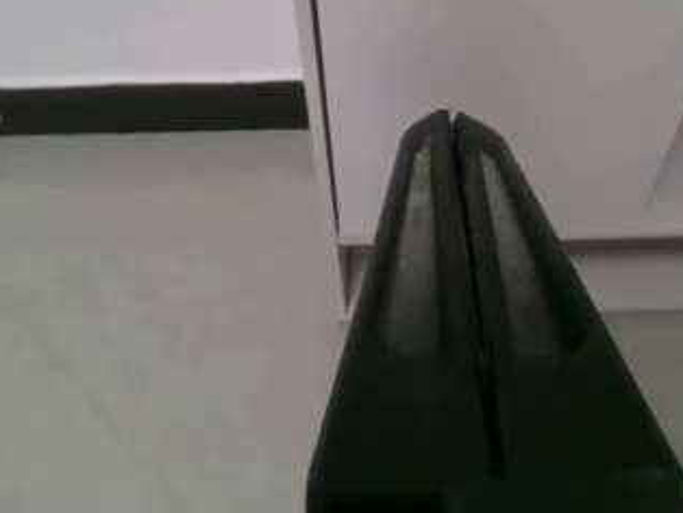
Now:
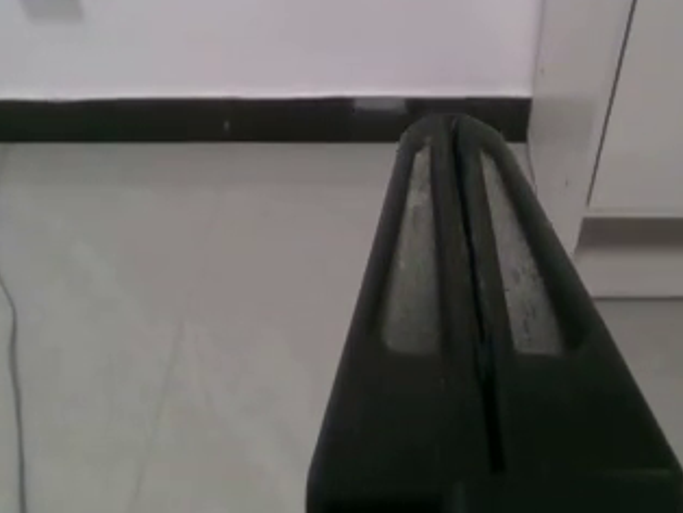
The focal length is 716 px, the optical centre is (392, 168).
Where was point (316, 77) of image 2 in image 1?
[81, 64]
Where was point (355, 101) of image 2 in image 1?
[132, 90]
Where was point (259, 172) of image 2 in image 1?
[29, 173]
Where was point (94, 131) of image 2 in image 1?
out of view
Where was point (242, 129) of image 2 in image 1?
[9, 123]
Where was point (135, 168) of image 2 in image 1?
out of view
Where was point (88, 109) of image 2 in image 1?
out of view
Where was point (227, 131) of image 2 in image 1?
out of view
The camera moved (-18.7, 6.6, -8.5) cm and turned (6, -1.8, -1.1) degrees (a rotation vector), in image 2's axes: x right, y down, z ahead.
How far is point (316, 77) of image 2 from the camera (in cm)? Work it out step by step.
Match in image 1: (81, 64)
Lens distortion: small
Without the rotation = (81, 64) rotated by (-6, 1.8, 1.1) degrees = (112, 135)
Shift in x = 112 − 316 = -204 px
Pixels from centre = 112 − 392 = -280 px
Depth = (focal length × move right − pixels from centre × move ahead) / shift = (716 × (-18.7) − (-280) × (-8.5)) / (-204) = (-13389.2 − 2380) / (-204) = -15769.2 / (-204) = 77.3 cm
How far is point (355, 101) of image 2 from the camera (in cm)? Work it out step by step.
Match in image 1: (132, 90)
Lens distortion: small
Without the rotation = (132, 90) rotated by (-6, 1.8, 1.1) degrees = (160, 161)
Shift in x = 160 − 355 = -195 px
Pixels from centre = 160 − 392 = -232 px
Depth = (focal length × move right − pixels from centre × move ahead) / shift = (716 × (-18.7) − (-232) × (-8.5)) / (-195) = (-13389.2 − 1972) / (-195) = -15361.2 / (-195) = 78.8 cm
